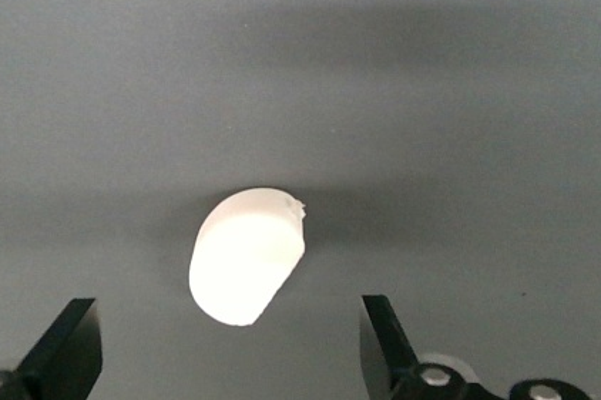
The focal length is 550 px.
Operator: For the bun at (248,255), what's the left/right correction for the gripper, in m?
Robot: 0.002 m right
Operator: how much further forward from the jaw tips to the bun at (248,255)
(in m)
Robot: 0.084 m
